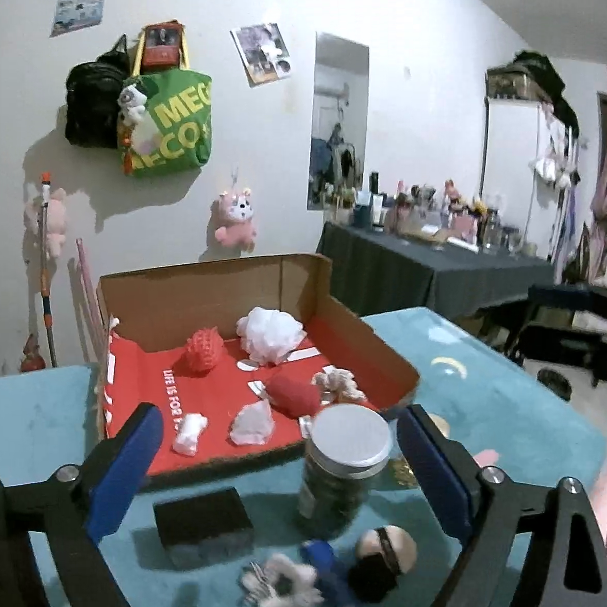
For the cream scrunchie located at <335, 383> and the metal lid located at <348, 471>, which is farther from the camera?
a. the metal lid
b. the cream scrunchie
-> b.
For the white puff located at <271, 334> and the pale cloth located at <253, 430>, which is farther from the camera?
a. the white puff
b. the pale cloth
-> a.
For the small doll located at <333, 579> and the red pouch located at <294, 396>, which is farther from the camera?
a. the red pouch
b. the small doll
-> a.
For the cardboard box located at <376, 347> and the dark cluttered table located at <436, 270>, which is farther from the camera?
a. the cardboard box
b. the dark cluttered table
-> b.
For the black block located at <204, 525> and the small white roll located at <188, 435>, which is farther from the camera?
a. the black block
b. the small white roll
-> b.
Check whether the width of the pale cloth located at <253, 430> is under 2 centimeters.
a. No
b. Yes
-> a.
